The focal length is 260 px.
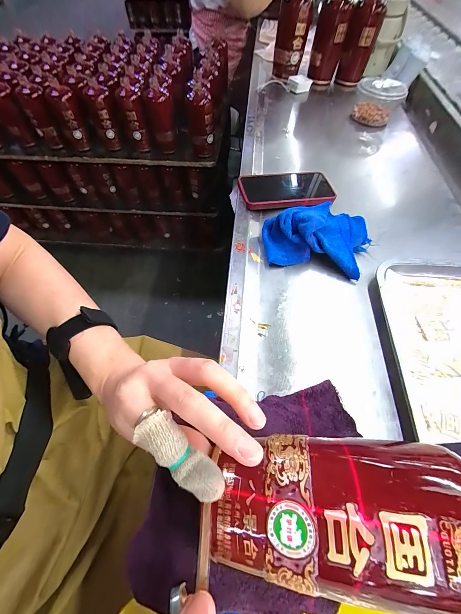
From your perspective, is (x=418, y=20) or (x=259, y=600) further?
(x=418, y=20)

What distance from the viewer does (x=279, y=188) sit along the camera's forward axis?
1.655 ft

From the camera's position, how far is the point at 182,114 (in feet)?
2.603

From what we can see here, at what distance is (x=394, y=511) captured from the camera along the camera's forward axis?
133 millimetres

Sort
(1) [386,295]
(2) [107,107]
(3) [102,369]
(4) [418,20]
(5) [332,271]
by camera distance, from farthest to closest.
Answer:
(4) [418,20] → (2) [107,107] → (5) [332,271] → (1) [386,295] → (3) [102,369]

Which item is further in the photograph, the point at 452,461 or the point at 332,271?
the point at 332,271

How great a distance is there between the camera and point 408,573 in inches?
4.83

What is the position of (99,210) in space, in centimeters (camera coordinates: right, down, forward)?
(-55.4, -40.9, 108.2)

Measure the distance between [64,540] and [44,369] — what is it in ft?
0.627

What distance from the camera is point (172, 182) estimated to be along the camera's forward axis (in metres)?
0.986

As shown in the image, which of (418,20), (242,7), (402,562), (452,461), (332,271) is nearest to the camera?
(402,562)

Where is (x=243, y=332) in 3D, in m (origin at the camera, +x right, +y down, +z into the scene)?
(0.016, 0.032, 0.322)

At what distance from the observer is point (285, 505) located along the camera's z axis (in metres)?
0.145

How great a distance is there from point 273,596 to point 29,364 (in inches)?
13.27

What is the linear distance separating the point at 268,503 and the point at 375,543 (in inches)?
2.15

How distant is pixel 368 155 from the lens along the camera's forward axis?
76.6 centimetres

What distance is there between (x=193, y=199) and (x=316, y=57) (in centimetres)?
56.9

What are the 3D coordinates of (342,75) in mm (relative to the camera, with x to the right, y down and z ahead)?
(385, -797, 883)

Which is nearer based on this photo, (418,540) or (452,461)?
(418,540)

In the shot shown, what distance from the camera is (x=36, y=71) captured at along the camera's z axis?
81.9cm

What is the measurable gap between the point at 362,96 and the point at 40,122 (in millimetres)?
967

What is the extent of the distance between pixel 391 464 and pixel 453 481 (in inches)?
1.24

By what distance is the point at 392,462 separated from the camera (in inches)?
6.36
